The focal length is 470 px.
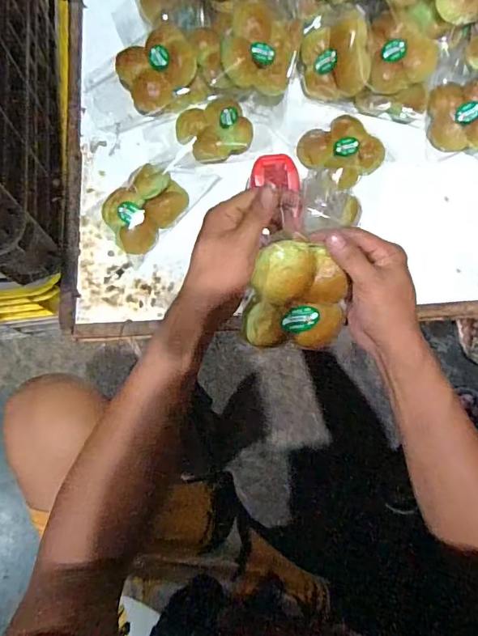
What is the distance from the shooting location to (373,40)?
691 millimetres

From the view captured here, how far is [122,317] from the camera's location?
0.681m

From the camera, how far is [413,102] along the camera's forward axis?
0.735 m

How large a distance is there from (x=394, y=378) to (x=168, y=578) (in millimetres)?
288

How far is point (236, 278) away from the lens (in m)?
0.401

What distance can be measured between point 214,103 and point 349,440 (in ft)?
2.116

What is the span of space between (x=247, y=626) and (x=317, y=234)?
14.70 inches

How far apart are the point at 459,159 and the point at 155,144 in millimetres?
476

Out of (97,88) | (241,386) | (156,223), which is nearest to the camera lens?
(156,223)

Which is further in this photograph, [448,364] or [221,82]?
[448,364]

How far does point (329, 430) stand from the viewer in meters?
0.904

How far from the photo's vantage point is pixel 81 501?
0.376 m

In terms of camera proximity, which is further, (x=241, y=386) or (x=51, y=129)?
(x=241, y=386)

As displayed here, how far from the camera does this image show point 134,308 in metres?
0.684

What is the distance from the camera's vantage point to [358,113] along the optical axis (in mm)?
768

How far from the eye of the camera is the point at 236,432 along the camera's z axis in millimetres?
902

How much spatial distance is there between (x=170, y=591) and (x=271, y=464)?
0.456 metres

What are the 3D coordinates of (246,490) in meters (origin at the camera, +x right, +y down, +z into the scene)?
(0.014, 0.322, 0.874)

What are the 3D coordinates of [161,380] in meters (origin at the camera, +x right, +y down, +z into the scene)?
(-0.065, 0.053, 0.396)

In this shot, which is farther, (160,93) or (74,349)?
(74,349)

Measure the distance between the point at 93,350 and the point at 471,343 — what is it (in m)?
0.743

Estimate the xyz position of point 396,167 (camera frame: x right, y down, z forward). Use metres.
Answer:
(0.249, -0.238, 0.741)

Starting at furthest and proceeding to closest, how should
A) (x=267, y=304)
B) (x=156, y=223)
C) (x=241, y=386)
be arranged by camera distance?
(x=241, y=386) → (x=156, y=223) → (x=267, y=304)
